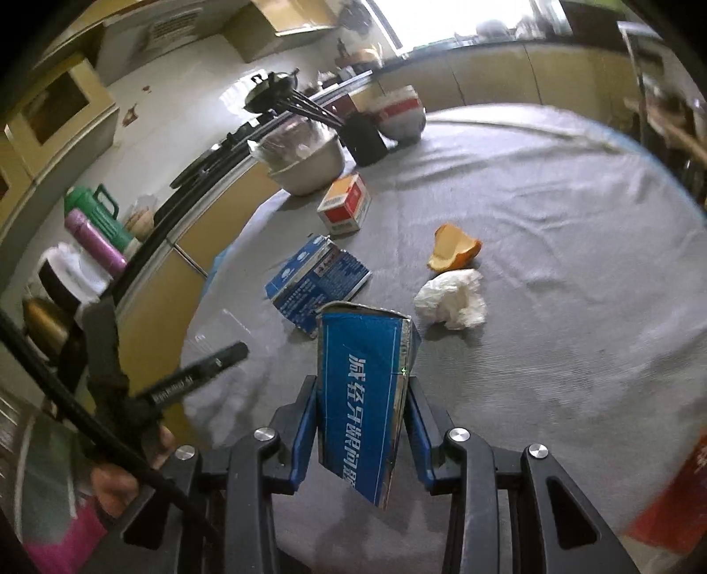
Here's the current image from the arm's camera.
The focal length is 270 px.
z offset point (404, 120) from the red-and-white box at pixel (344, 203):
104 millimeters
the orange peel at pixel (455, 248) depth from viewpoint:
216 millimeters
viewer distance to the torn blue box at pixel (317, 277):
257 millimeters
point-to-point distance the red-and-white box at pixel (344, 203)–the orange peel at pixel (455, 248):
168 millimeters
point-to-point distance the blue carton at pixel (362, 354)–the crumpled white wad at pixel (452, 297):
110 millimeters
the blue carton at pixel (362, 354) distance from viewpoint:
96 millimeters
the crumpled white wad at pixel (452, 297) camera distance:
182 millimeters
